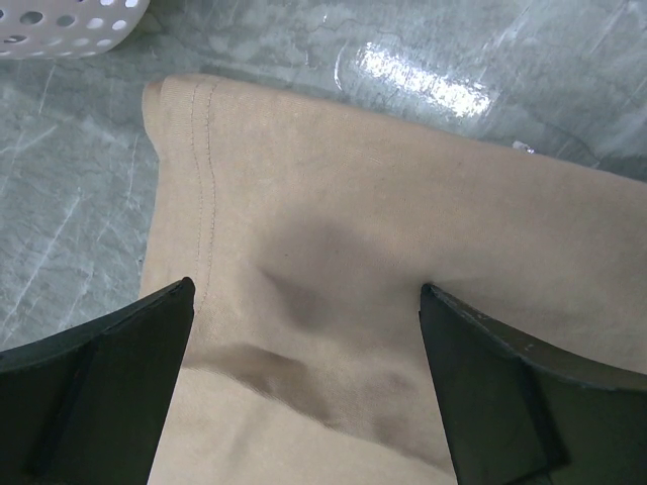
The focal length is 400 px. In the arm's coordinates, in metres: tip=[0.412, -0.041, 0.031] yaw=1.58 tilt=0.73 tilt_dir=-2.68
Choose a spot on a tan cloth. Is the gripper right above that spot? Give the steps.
Tan cloth: pixel (308, 212)
Going straight down, the gripper lands at: (324, 277)
Error right in the image ≈ -0.008 m
Error up in the image ≈ 0.028 m
Image right, in the arm's axes = (cos(yaw), sin(yaw)) = (cos(1.58), sin(1.58)) = (-0.009, 1.000)
Image up, in the arm's axes = (-sin(yaw), cos(yaw)) = (-1.000, -0.009)
Move = error right × image right + error up × image up = -0.008 × (-0.009, 1.000) + 0.028 × (-1.000, -0.009) = (-0.028, -0.008) m
Goal = tip + move = (0.412, -0.041) + (-0.028, -0.008) = (0.384, -0.049) m
Distance to move = √((-0.028)² + (-0.008)²) = 0.029 m
Lined up (within 0.02 m)? 0.029 ≥ 0.02, so no
